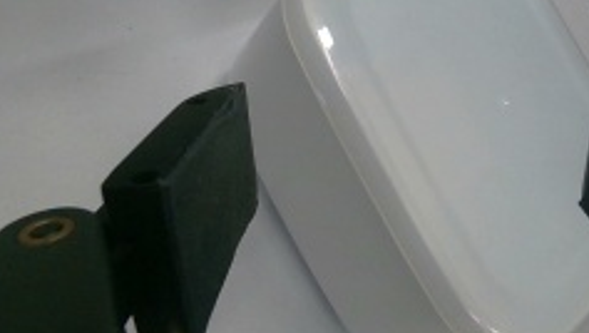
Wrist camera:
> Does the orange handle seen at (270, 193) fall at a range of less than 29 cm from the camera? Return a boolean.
No orange handle visible.
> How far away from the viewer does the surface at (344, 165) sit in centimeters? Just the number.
13.7
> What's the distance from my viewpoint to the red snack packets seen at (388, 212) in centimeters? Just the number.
Not in frame.
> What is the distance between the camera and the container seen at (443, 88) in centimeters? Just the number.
14.3
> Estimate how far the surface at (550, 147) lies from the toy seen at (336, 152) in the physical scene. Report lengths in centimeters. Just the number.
Not in the image.
